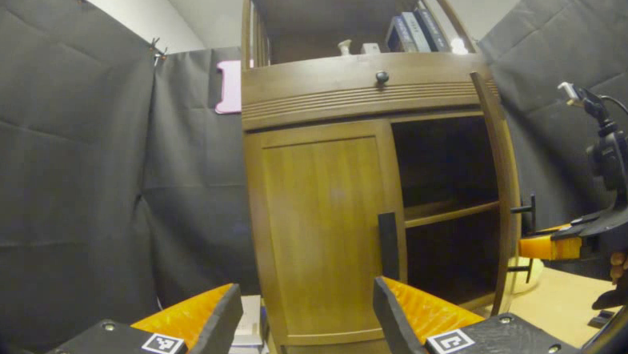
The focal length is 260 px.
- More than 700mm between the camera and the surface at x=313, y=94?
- No.
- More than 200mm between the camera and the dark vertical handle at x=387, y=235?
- Yes.
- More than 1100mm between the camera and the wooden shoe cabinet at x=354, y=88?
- No.
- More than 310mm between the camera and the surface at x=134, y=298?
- Yes.
